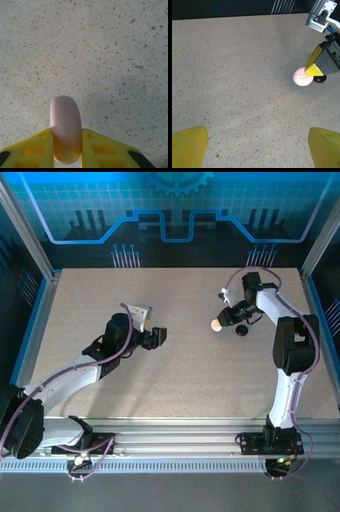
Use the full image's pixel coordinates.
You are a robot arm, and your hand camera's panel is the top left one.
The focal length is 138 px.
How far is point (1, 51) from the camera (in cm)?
21.0
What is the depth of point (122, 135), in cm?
14.0
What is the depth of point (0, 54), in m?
0.21
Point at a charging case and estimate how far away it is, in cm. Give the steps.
Location: (65, 126)
Opposite edges: (52, 131), (82, 127)
Size in pixels = sqrt((82 - 52)^2 + (131 - 127)^2) = 30 px
Actual size ≈ 1.9 cm
Depth = focal length * actual size / size in pixels = 138 * 1.9 / 30 = 8.7 cm
